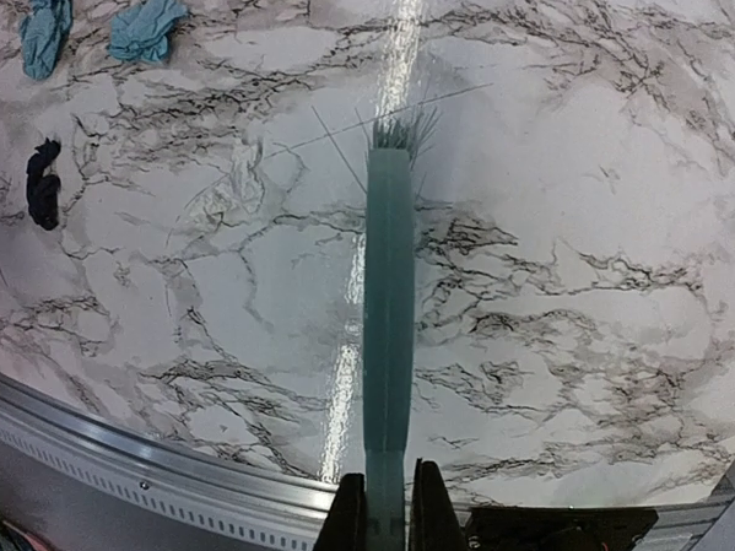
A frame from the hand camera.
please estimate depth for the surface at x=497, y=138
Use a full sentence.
From where the picture was taken, the surface at x=497, y=138 is about 0.206 metres away.
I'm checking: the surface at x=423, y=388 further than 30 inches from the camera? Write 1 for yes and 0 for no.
0
